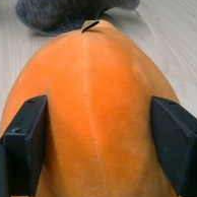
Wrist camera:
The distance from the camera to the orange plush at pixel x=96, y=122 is 8.0 centimeters.
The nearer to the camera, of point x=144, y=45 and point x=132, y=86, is point x=132, y=86.
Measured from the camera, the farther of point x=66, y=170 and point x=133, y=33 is point x=133, y=33.
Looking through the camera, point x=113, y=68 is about 9.7 centimeters away.
